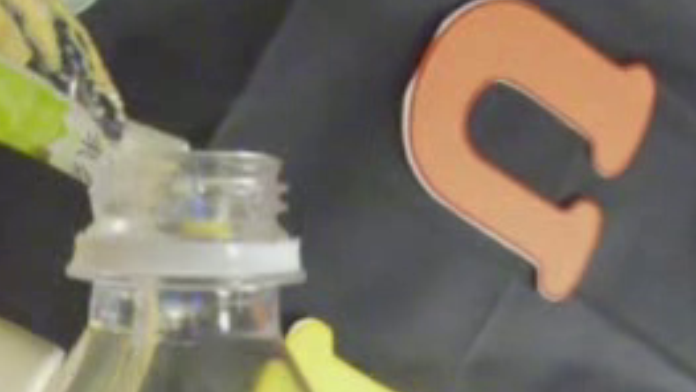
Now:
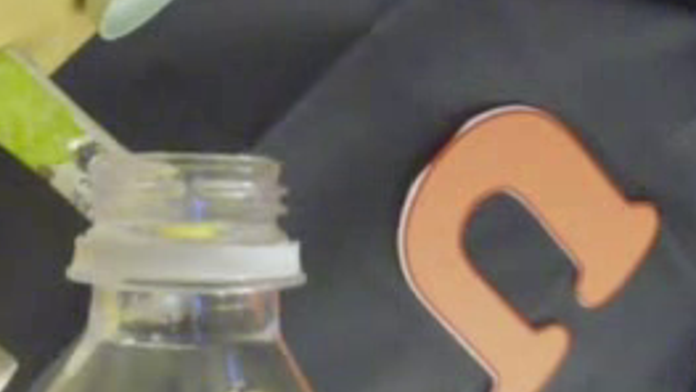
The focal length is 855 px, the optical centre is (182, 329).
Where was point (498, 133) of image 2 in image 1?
[475, 27]
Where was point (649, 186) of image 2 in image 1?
[635, 48]
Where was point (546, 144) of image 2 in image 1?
[524, 27]
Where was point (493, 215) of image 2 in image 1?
[492, 107]
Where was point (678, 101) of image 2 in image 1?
out of view
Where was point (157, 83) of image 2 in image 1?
[129, 55]
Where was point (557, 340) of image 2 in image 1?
[587, 215]
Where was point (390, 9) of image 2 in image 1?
out of view
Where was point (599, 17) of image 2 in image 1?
out of view
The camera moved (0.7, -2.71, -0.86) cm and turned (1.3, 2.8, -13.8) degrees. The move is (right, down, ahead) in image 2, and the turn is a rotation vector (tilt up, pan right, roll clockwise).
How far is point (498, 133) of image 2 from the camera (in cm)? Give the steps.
Same point in image 1: (475, 27)
Lens distortion: too large to triangulate
Estimated depth ≈ 81.3 cm
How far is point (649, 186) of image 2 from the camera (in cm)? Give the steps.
Same point in image 1: (635, 48)
Lens distortion: too large to triangulate
Estimated depth ≈ 84.7 cm
